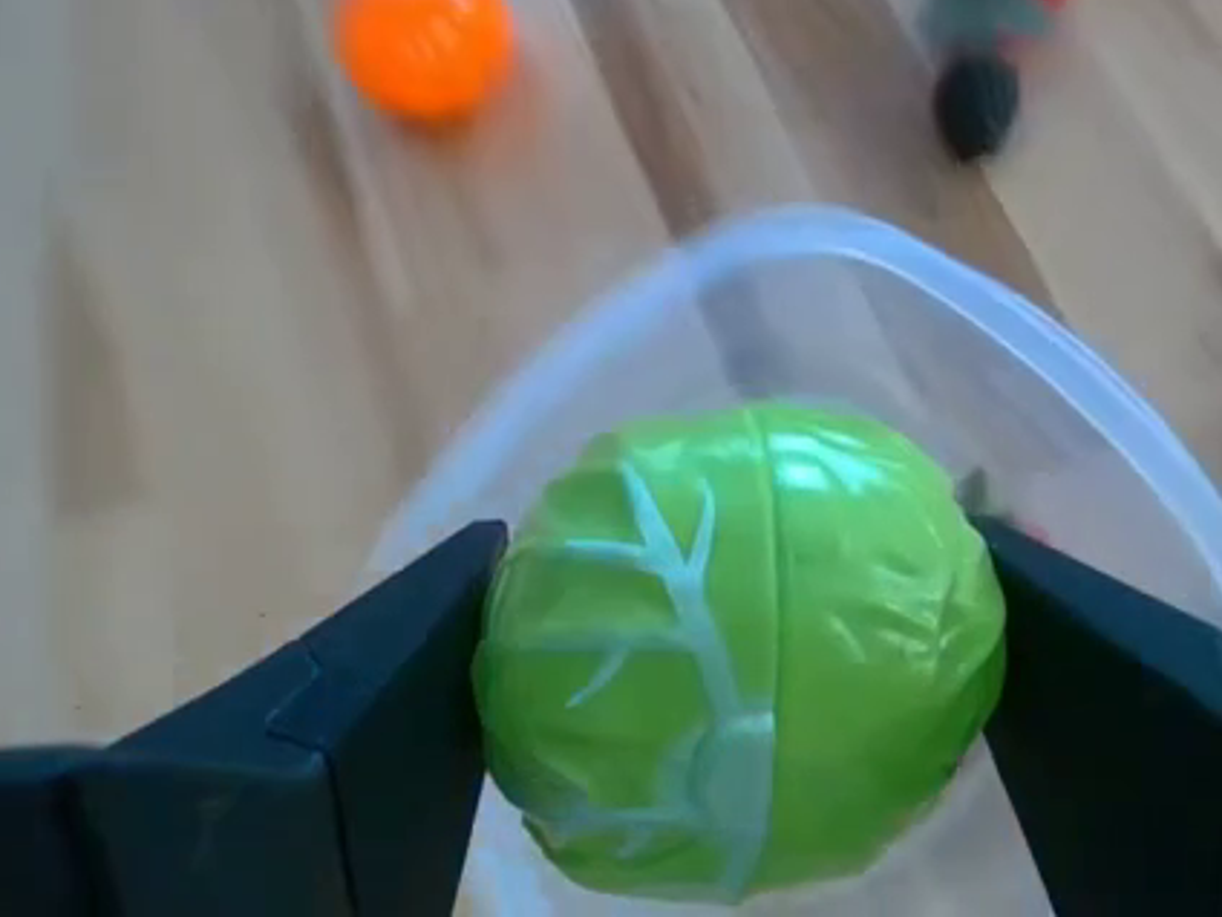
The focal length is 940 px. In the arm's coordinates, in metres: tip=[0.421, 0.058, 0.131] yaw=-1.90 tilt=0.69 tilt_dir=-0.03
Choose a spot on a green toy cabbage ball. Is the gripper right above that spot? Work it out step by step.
Green toy cabbage ball: pixel (739, 644)
Going straight down, the gripper lands at: (745, 561)
Offset right in the image ~ 0.004 m
Offset up in the image ~ -0.010 m
Image right, in the arm's axes = (cos(yaw), sin(yaw)) = (cos(-1.90), sin(-1.90)) = (-0.323, -0.946)
Image up, in the arm's axes = (-sin(yaw), cos(yaw)) = (0.946, -0.323)
Move = offset right * image right + offset up * image up = 0.004 * (-0.323, -0.946) + (-0.010) * (0.946, -0.323) = (-0.011, -0.001) m
Target = tip + move = (0.421, 0.058) + (-0.011, -0.001) = (0.410, 0.057) m
Length of the move = sqrt((-0.011)**2 + (-0.001)**2) = 0.011 m
Lined up (within 0.02 m)? 0.011 < 0.02, so yes
